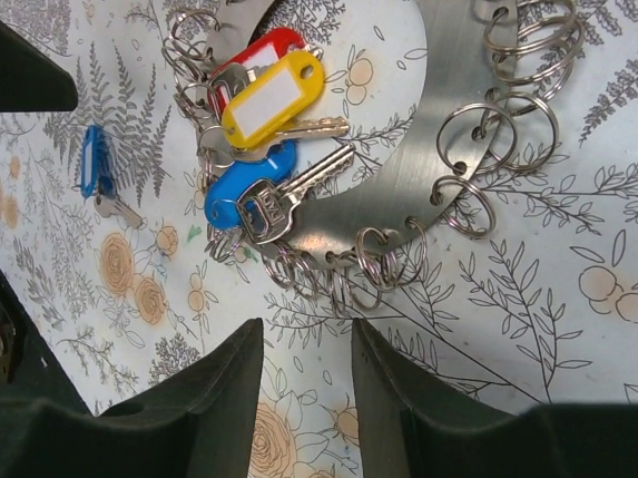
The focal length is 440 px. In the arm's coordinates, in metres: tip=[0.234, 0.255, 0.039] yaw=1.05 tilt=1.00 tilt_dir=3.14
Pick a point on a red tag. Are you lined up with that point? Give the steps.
Red tag: pixel (263, 52)
Spot straight below the gripper: (348, 319)
Offset right in the picture ≈ -0.037 m
Offset up in the picture ≈ 0.108 m
Picture right, in the arm's axes = (cos(yaw), sin(yaw)) = (cos(1.05), sin(1.05)) = (0.498, 0.867)
Picture up, in the arm's axes = (-sin(yaw), cos(yaw)) = (-0.867, 0.498)
Move = offset right * picture right + offset up * picture up = -0.037 * (0.498, 0.867) + 0.108 * (-0.867, 0.498) = (-0.112, 0.022) m
Goal = tip + move = (0.234, 0.255) + (-0.112, 0.022) = (0.122, 0.277) m
Length of the move = sqrt((-0.112)^2 + 0.022^2) = 0.114 m
Lined up (within 0.02 m)? 0.114 >= 0.02, so no
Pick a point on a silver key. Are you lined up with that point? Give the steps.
Silver key: pixel (276, 203)
Spot straight below the gripper: (348, 319)
Offset right in the picture ≈ -0.025 m
Offset up in the picture ≈ 0.045 m
Picture right, in the arm's axes = (cos(yaw), sin(yaw)) = (cos(1.05), sin(1.05)) = (0.498, 0.867)
Picture up, in the arm's axes = (-sin(yaw), cos(yaw)) = (-0.867, 0.498)
Move = offset right * picture right + offset up * picture up = -0.025 * (0.498, 0.867) + 0.045 * (-0.867, 0.498) = (-0.051, 0.001) m
Goal = tip + move = (0.234, 0.255) + (-0.051, 0.001) = (0.183, 0.256) m
Length of the move = sqrt((-0.051)^2 + 0.001^2) = 0.051 m
Lined up (within 0.02 m)? 0.051 >= 0.02, so no
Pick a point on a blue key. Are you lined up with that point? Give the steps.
Blue key: pixel (276, 167)
Spot straight below the gripper: (348, 319)
Offset right in the picture ≈ -0.028 m
Offset up in the picture ≈ 0.060 m
Picture right, in the arm's axes = (cos(yaw), sin(yaw)) = (cos(1.05), sin(1.05)) = (0.498, 0.867)
Picture up, in the arm's axes = (-sin(yaw), cos(yaw)) = (-0.867, 0.498)
Move = offset right * picture right + offset up * picture up = -0.028 * (0.498, 0.867) + 0.060 * (-0.867, 0.498) = (-0.066, 0.006) m
Goal = tip + move = (0.234, 0.255) + (-0.066, 0.006) = (0.168, 0.261) m
Length of the move = sqrt((-0.066)^2 + 0.006^2) = 0.066 m
Lined up (within 0.02 m)? 0.066 >= 0.02, so no
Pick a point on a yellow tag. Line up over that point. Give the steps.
Yellow tag: pixel (293, 83)
Spot straight below the gripper: (348, 319)
Offset right in the picture ≈ -0.019 m
Offset up in the picture ≈ 0.092 m
Picture right, in the arm's axes = (cos(yaw), sin(yaw)) = (cos(1.05), sin(1.05)) = (0.498, 0.867)
Picture up, in the arm's axes = (-sin(yaw), cos(yaw)) = (-0.867, 0.498)
Move = offset right * picture right + offset up * picture up = -0.019 * (0.498, 0.867) + 0.092 * (-0.867, 0.498) = (-0.089, 0.029) m
Goal = tip + move = (0.234, 0.255) + (-0.089, 0.029) = (0.145, 0.284) m
Length of the move = sqrt((-0.089)^2 + 0.029^2) = 0.094 m
Lined up before moving (within 0.02 m)? 0.094 >= 0.02, so no
